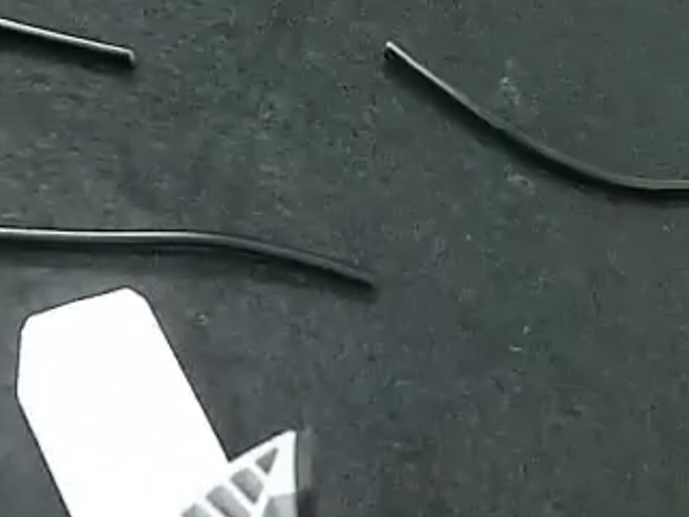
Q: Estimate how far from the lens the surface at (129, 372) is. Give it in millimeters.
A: It's about 161 mm away.
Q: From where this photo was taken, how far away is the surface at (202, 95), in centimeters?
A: Approximately 22.9 cm.
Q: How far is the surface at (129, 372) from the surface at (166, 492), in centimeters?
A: They're about 2.1 cm apart.
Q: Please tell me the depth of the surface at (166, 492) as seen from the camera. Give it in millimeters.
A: 153 mm.
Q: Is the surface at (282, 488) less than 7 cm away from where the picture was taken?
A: no
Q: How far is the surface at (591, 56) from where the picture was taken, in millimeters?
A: 271 mm from the camera.
